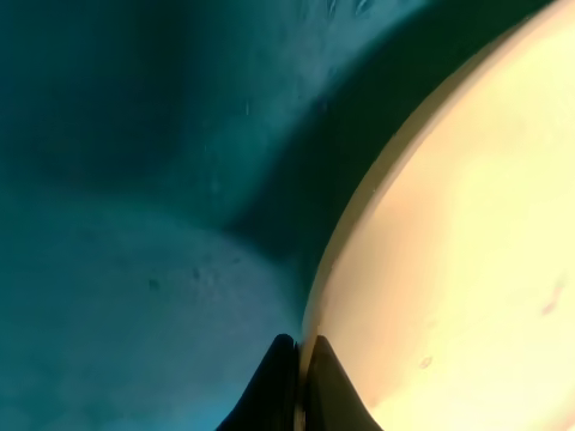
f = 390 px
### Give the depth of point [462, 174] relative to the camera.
Approx. 8.5cm.

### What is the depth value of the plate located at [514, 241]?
Approx. 9.4cm.

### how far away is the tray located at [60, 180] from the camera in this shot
Approx. 9.5cm.

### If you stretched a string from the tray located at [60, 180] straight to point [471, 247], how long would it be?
Approx. 10.0cm.

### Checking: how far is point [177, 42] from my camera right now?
Approx. 8.7cm.

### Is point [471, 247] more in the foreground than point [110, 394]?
Yes.

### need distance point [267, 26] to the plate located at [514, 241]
Approx. 7.9cm.

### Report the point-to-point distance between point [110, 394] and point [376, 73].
Approx. 12.2cm.

